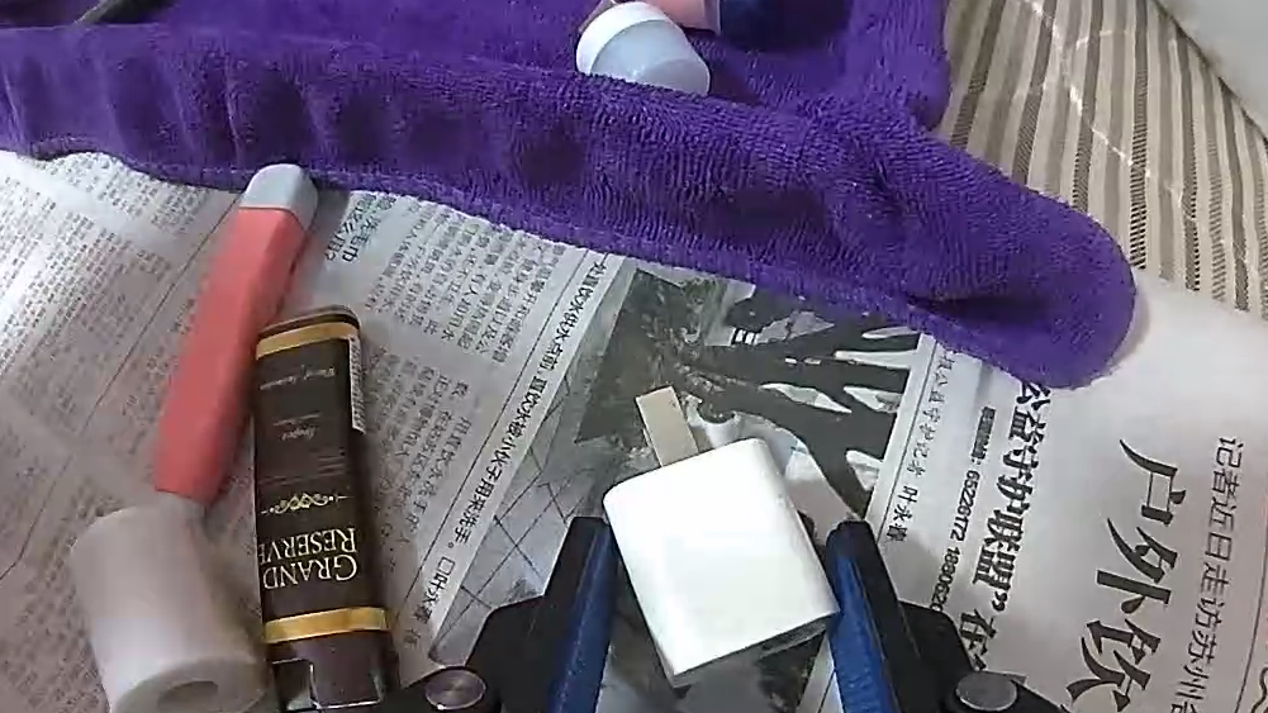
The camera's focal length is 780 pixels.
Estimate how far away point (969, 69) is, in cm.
19.1
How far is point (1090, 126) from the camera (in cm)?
18.4
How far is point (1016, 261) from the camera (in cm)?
12.3
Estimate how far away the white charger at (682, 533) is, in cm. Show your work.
True size ≈ 2.5 cm
Edge pixels: (622, 558), (788, 492)
Apparent size = √((788 − 622)² + (558 − 492)²) = 179 px
Depth = focal length × true size ÷ apparent size = 780 × 2.5 ÷ 179 = 10.9 cm
